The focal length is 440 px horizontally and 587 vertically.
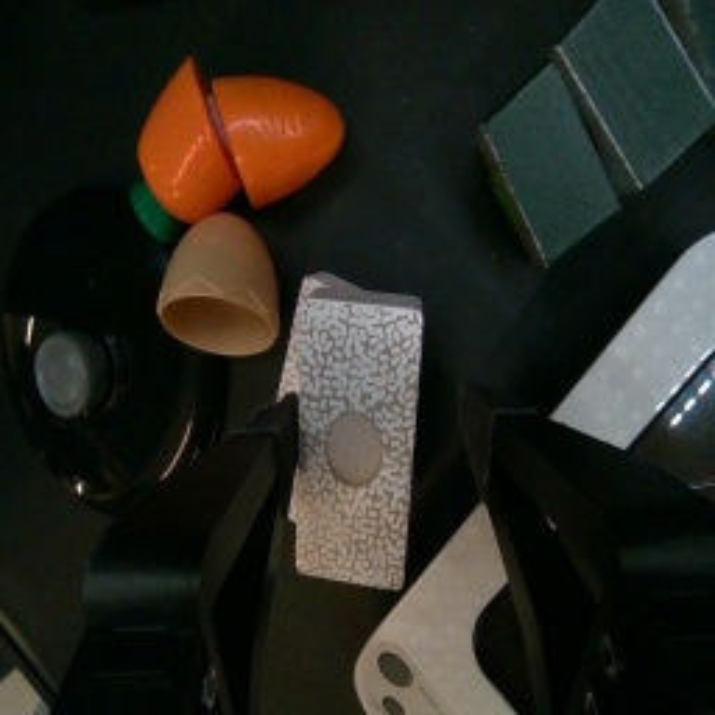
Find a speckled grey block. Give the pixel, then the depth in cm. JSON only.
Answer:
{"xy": [350, 425], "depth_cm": 14.0}

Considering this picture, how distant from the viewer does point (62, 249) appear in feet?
0.588

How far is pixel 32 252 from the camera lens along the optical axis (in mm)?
183

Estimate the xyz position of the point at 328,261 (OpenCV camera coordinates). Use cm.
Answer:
(-1.2, -2.7, 17.0)

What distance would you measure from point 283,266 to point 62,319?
95 millimetres

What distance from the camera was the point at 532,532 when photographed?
0.372 ft

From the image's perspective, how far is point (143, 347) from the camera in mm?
177

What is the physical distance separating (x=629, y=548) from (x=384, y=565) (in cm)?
8.6

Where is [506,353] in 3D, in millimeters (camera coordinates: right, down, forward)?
(53, -1, 159)

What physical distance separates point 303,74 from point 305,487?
114mm

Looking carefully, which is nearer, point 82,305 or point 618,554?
point 618,554

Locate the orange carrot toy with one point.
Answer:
(238,135)

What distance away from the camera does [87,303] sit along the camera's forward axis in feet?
0.585

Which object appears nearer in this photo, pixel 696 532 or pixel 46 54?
pixel 696 532

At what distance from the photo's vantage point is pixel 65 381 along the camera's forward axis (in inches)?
6.84

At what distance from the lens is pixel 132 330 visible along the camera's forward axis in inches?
6.97

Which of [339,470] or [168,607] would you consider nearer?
[168,607]

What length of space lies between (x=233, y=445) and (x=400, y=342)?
0.182ft

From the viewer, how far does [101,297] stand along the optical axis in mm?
177

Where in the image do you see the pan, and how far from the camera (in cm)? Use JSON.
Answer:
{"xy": [79, 370], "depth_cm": 17.2}
